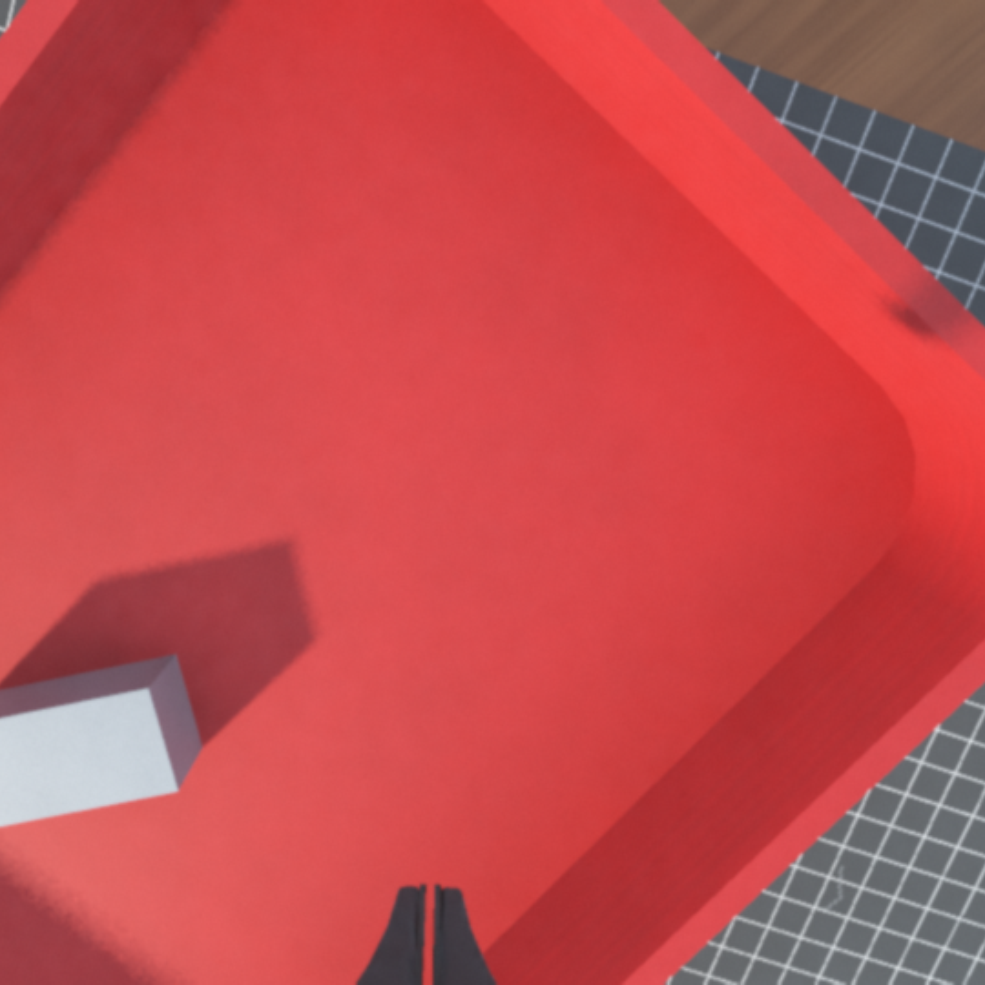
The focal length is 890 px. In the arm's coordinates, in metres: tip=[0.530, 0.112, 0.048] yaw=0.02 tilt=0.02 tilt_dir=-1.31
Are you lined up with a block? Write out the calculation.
Block: at (75, 743)
Going straight down, the gripper lands at: (435, 661)
Offset right in the picture ≈ -0.069 m
Offset up in the picture ≈ -0.012 m
Picture right, in the arm's axes = (cos(yaw), sin(yaw)) = (cos(0.02), sin(0.02)) = (1.000, 0.020)
Picture up, in the arm's axes = (-sin(yaw), cos(yaw)) = (-0.020, 1.000)
Move = offset right × picture right + offset up × picture up = -0.069 × (1.000, 0.020) + (-0.012) × (-0.020, 1.000) = (-0.069, -0.013) m
Goal = tip + move = (0.530, 0.112) + (-0.069, -0.013) = (0.461, 0.099) m
Distance to move = √((-0.069)² + (-0.013)²) = 0.070 m
Lined up (within 0.02 m)? 0.070 ≥ 0.02, so no
